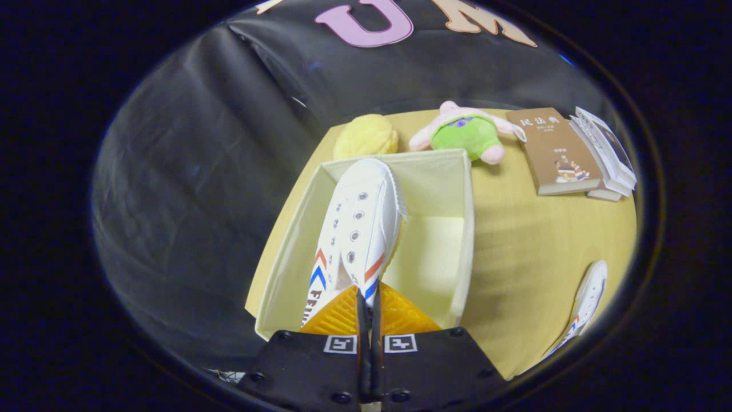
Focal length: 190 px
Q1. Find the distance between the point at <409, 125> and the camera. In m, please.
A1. Roughly 0.476 m.

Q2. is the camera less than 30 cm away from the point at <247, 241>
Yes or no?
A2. No.

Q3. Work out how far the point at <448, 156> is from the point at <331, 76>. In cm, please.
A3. My estimate is 70.4 cm.

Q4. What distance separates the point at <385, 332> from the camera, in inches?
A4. About 3.1 in from the camera.

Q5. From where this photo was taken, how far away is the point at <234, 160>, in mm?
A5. Around 520 mm.

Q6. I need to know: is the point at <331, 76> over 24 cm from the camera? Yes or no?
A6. Yes.

